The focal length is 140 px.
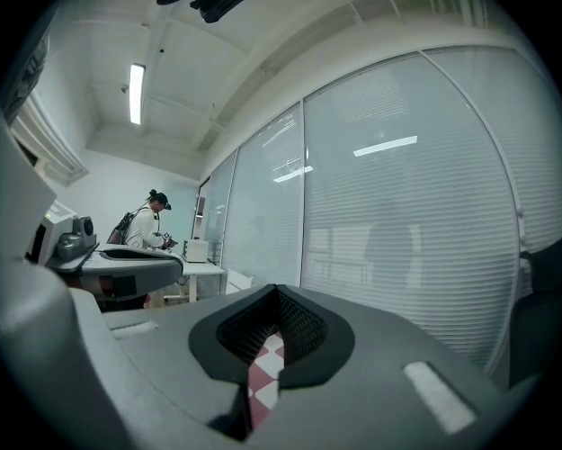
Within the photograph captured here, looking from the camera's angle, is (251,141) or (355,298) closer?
(355,298)

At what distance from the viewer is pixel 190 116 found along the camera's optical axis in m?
1.993

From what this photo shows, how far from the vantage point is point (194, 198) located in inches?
113.40

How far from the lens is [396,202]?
46.4 centimetres

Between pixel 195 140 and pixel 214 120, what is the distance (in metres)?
0.958

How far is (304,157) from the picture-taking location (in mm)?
848

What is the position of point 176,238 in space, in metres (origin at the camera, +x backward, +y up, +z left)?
(-2.566, -0.299, 2.291)

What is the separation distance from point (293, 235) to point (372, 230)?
1.449ft

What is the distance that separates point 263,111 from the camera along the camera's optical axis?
4.430ft

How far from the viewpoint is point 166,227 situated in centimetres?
243.4

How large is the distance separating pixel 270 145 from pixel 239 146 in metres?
0.705

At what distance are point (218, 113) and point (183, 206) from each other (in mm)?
2083

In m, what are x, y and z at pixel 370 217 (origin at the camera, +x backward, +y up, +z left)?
(-0.540, 0.032, -0.394)

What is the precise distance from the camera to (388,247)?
471mm

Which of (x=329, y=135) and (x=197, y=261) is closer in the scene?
(x=329, y=135)

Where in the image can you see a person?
[150, 225]

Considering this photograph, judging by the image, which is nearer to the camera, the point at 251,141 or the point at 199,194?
the point at 251,141

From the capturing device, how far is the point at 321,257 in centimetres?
68.1
